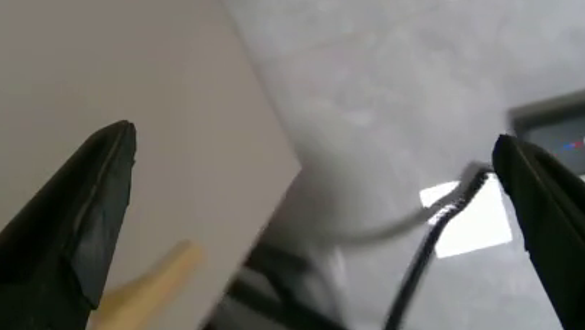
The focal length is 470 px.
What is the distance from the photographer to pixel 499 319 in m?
0.791

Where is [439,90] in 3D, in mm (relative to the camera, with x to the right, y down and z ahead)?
(224, -114, 724)

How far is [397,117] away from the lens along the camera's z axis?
740 millimetres

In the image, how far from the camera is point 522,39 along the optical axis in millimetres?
697

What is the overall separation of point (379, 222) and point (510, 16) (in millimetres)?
366

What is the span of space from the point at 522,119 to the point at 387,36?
234mm

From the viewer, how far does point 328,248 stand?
0.793 meters

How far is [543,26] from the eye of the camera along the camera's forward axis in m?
0.690

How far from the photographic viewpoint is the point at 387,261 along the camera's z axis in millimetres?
784

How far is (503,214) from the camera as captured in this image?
743mm

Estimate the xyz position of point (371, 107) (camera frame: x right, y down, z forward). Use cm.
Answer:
(12.3, -9.0, 74.2)

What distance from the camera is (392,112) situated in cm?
74.0

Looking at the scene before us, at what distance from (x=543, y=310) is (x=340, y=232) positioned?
35.2 centimetres

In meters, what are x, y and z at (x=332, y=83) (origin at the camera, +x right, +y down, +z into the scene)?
(0.063, -0.128, 0.742)

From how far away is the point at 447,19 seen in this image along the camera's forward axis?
0.705 meters

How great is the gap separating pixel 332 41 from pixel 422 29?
135 mm

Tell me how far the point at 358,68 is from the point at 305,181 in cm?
20.0

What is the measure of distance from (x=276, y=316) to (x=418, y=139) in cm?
35.5
